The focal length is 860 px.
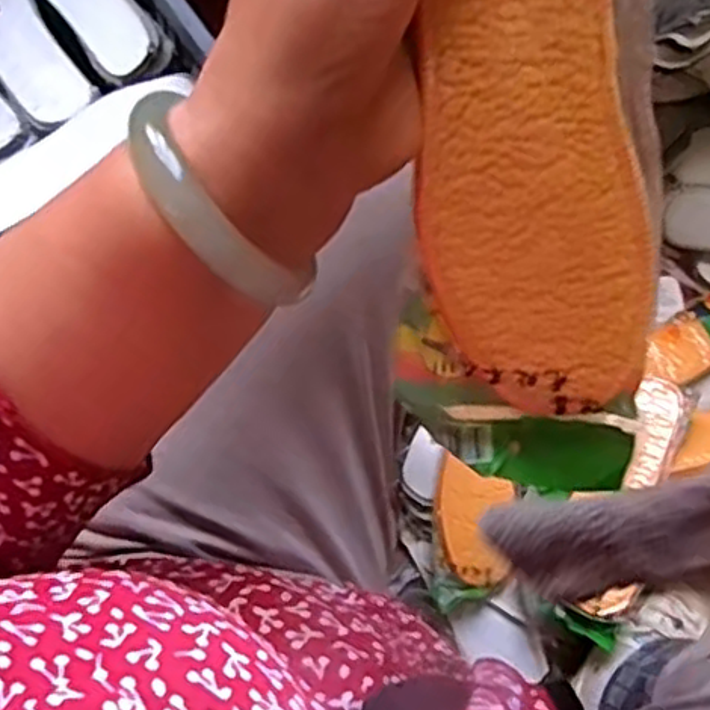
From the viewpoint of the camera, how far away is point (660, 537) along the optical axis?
33.3 cm

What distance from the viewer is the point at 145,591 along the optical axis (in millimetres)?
268

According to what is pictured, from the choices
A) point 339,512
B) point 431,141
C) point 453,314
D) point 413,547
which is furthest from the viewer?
point 413,547

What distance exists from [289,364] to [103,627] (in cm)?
18.6

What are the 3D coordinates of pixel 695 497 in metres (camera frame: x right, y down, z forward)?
(0.128, 0.054, 0.322)

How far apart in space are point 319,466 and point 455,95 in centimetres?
22.4

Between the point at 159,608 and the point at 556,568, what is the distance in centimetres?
20.4

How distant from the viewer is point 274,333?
1.327ft

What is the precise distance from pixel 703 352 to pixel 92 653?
705 mm

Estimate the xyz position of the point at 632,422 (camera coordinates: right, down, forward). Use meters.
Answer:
(0.098, 0.024, 0.304)

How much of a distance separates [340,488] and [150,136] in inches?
9.44

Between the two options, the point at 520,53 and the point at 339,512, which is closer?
the point at 520,53

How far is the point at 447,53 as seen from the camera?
25.6 cm

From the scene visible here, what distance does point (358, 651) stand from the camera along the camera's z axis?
12.53 inches

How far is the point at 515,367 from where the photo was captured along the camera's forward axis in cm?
29.9

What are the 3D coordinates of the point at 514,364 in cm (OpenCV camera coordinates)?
(5.5, 0.3, 29.8)

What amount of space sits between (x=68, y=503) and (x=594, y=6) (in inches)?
9.15

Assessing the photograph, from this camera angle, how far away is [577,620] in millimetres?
707

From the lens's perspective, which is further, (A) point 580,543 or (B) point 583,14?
(A) point 580,543

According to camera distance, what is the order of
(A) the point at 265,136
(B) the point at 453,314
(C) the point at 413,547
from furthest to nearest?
(C) the point at 413,547 → (B) the point at 453,314 → (A) the point at 265,136

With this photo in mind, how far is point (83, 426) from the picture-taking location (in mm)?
281

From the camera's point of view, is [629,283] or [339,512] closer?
[629,283]

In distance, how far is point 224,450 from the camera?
421 millimetres
